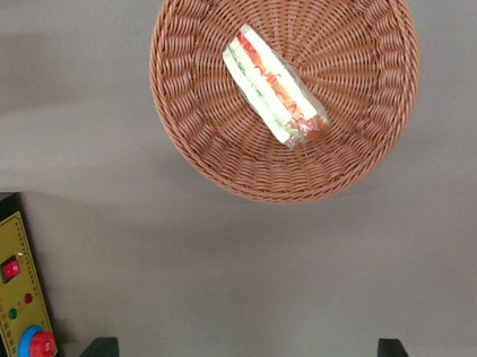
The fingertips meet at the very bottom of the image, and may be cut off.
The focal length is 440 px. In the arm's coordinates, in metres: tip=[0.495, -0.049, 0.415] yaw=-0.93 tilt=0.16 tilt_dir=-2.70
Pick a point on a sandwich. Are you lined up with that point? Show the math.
Sandwich: pixel (275, 88)
Going straight down, the gripper lands at: (282, 143)
Error right in the image ≈ -0.005 m
Error up in the image ≈ 0.072 m
Image right, in the arm's axes = (cos(yaw), sin(yaw)) = (cos(-0.93), sin(-0.93)) = (0.598, -0.802)
Image up, in the arm's axes = (-sin(yaw), cos(yaw)) = (0.802, 0.598)
Move = error right × image right + error up × image up = -0.005 × (0.598, -0.802) + 0.072 × (0.802, 0.598) = (0.055, 0.047) m
Goal = tip + move = (0.495, -0.049) + (0.055, 0.047) = (0.550, -0.002) m
Distance to move = √(0.055² + 0.047²) = 0.072 m
Lined up (within 0.02 m)? 0.072 ≥ 0.02, so no
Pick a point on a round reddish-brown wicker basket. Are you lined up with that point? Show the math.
Round reddish-brown wicker basket: pixel (197, 125)
Going straight down, the gripper lands at: (282, 143)
Error right in the image ≈ -0.102 m
Error up in the image ≈ 0.025 m
Image right, in the arm's axes = (cos(yaw), sin(yaw)) = (cos(-0.93), sin(-0.93)) = (0.598, -0.802)
Image up, in the arm's axes = (-sin(yaw), cos(yaw)) = (0.802, 0.598)
Move = error right × image right + error up × image up = -0.102 × (0.598, -0.802) + 0.025 × (0.802, 0.598) = (-0.041, 0.097) m
Goal = tip + move = (0.495, -0.049) + (-0.041, 0.097) = (0.454, 0.048) m
Distance to move = √((-0.041)² + 0.097²) = 0.105 m
Lined up (within 0.02 m)? 0.105 ≥ 0.02, so no
